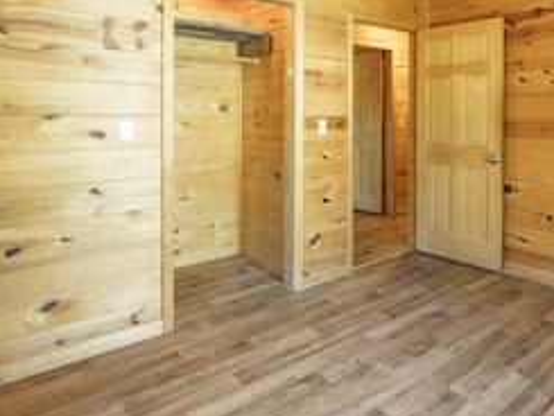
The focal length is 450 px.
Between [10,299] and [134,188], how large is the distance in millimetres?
727

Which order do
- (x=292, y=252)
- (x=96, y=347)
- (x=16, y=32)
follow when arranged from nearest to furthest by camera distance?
(x=16, y=32) < (x=96, y=347) < (x=292, y=252)

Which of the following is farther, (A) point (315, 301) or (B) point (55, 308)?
(A) point (315, 301)

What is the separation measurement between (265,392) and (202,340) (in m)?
0.65

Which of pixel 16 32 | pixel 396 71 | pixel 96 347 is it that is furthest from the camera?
pixel 396 71

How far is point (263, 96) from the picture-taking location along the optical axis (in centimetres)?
374

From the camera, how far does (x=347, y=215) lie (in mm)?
3624

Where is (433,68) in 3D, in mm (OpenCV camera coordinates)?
(1415, -1253, 3619)

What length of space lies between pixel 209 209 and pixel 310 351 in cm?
187

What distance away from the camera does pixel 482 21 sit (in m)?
3.16

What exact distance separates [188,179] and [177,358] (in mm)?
1679

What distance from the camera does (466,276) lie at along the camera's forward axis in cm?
346

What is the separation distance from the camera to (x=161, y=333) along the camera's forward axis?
9.70 ft

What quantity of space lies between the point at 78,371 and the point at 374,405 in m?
1.48

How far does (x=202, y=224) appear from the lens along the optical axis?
163 inches

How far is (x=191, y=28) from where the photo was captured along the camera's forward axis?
11.1 ft

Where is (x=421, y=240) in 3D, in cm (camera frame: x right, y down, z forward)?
(138, 25, 407)

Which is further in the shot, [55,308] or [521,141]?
[521,141]

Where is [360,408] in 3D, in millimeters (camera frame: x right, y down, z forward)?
(412, 822, 2135)

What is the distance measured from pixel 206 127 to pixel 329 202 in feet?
4.24

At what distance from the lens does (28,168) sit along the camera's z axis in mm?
2483

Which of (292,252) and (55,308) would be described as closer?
(55,308)

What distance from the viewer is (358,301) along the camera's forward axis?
319 centimetres
